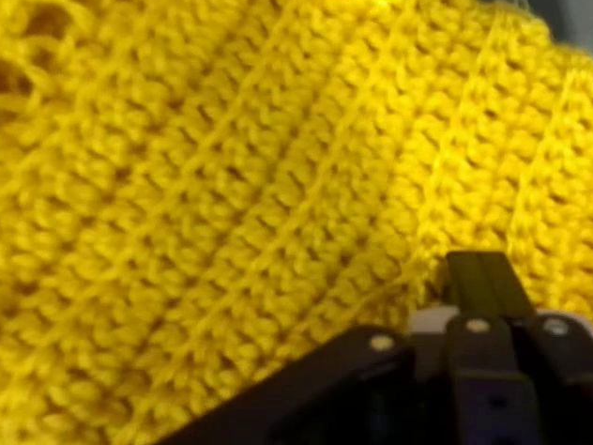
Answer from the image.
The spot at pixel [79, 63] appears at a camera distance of 6.5 inches.
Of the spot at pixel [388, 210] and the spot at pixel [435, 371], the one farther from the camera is the spot at pixel [388, 210].
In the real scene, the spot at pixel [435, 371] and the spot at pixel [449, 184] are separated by 2.6 inches, point to point.
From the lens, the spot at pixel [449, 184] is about 6.9 inches away.
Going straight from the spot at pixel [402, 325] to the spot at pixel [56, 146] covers 3.5 inches.
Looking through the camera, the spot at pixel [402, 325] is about 6.4 inches away.
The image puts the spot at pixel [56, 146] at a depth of 6.3 inches.
